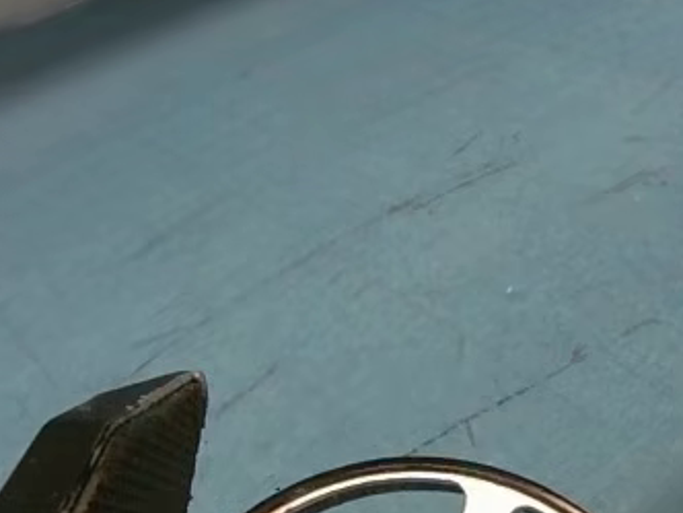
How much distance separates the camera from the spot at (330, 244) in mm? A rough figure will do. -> 257 mm.
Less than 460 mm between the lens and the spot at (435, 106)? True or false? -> True.
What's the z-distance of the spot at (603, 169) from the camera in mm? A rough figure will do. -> 255 mm.
